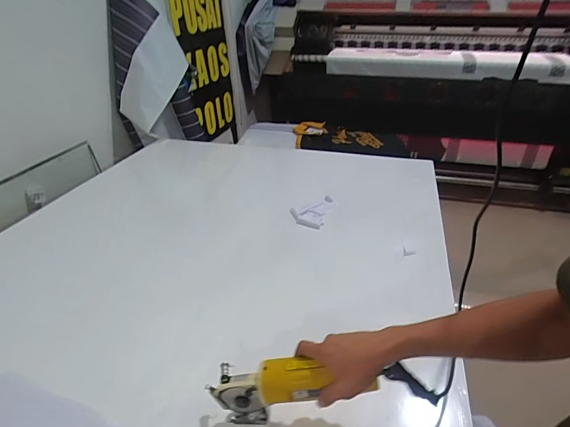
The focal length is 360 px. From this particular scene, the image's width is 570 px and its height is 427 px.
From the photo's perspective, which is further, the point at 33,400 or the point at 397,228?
the point at 397,228

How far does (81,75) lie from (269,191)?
91.0cm

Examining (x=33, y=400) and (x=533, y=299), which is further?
(x=33, y=400)

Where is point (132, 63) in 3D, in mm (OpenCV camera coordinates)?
(-694, -691, 1715)

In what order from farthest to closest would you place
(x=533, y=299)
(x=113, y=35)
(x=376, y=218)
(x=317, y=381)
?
(x=113, y=35) → (x=376, y=218) → (x=317, y=381) → (x=533, y=299)

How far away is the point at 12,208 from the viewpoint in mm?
1387

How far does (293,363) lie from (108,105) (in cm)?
156.6

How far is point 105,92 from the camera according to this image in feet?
5.46

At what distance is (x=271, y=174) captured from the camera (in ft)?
5.27

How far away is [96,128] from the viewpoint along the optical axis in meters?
1.67

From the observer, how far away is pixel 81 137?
162.3cm

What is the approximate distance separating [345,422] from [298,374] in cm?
13.6

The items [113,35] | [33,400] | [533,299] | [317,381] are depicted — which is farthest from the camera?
[113,35]

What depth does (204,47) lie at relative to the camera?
2.52m

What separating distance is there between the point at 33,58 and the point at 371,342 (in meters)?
1.58

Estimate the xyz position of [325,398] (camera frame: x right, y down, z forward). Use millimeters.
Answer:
(57, 252, 486)

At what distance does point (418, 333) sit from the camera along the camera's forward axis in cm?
46.1

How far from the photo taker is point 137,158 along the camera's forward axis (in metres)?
1.46

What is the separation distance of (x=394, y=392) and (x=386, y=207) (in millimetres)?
976

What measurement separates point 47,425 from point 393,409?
531 millimetres

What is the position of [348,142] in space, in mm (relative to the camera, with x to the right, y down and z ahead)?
(321, -351, 1759)

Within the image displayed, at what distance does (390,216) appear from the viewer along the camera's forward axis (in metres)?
1.47

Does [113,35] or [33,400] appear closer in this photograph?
[33,400]
